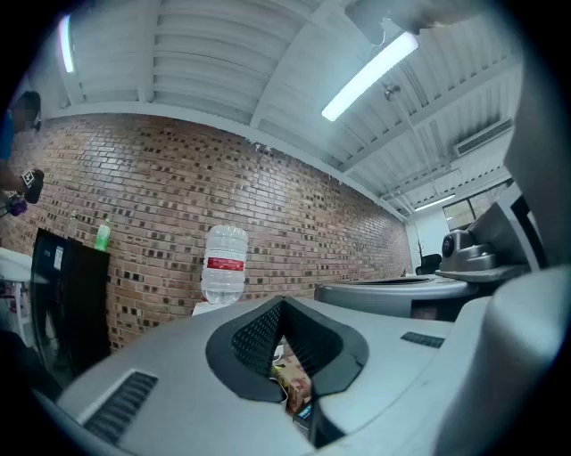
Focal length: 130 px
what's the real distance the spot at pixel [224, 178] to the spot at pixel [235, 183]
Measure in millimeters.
About 115 mm apart.
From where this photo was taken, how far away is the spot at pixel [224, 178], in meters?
That's 1.142 m.
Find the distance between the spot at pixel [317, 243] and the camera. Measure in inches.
About 54.7 in.
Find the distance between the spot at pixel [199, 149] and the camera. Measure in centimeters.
Close to 111.6 cm.
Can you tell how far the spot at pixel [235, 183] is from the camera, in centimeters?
Around 118.2 cm.
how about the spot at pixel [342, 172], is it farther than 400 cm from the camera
Nope.
